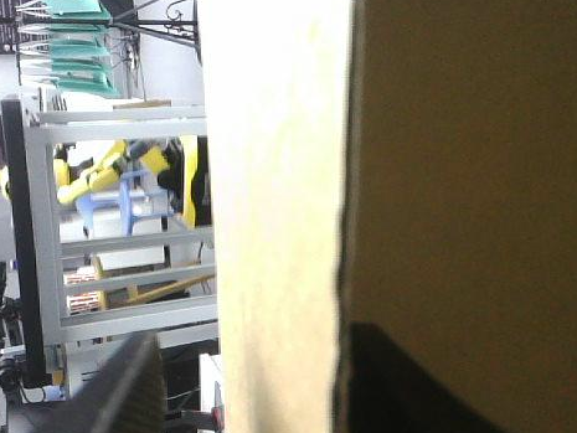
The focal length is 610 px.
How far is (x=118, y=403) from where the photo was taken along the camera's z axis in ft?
0.284

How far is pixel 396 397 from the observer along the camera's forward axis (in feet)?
0.295

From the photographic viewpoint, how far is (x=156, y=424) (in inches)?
4.32

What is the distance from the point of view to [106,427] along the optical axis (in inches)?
3.19

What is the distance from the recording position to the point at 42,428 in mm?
79

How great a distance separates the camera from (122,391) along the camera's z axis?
90mm

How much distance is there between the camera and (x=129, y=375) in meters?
0.095

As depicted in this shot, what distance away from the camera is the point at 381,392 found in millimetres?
94

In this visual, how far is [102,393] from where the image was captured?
9.0 centimetres
